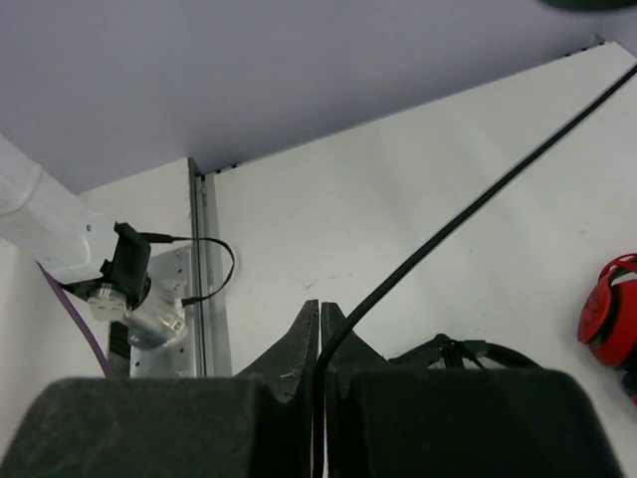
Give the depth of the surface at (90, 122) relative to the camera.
59.5 cm
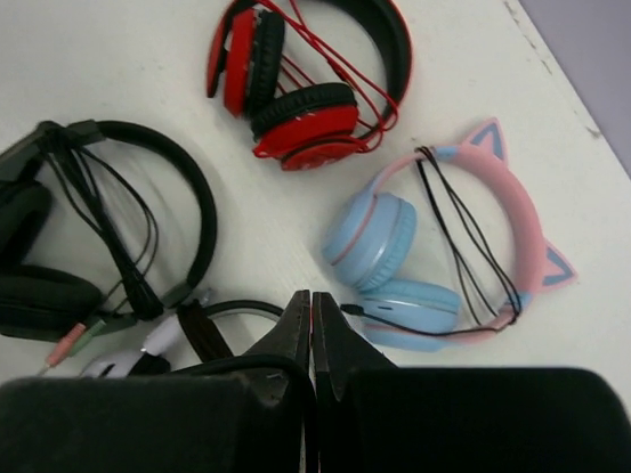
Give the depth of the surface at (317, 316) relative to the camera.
11.8 cm
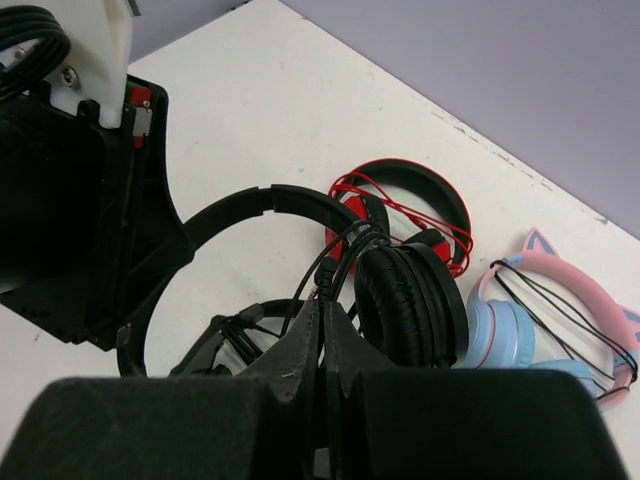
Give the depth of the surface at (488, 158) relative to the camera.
56.2 cm
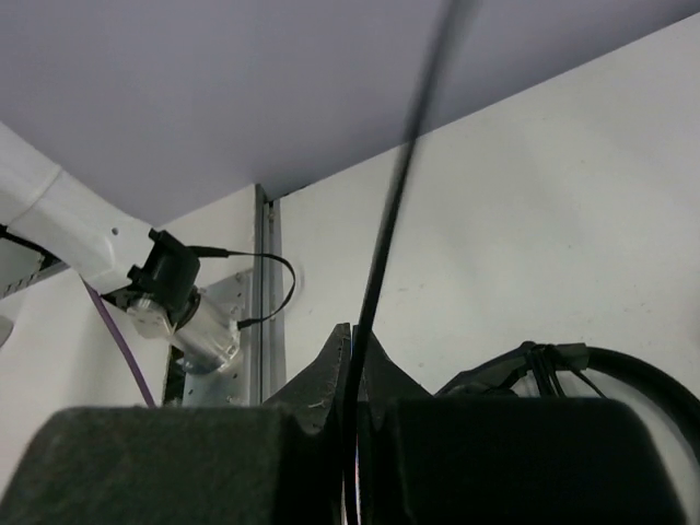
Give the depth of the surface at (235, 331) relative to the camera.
50.5 cm
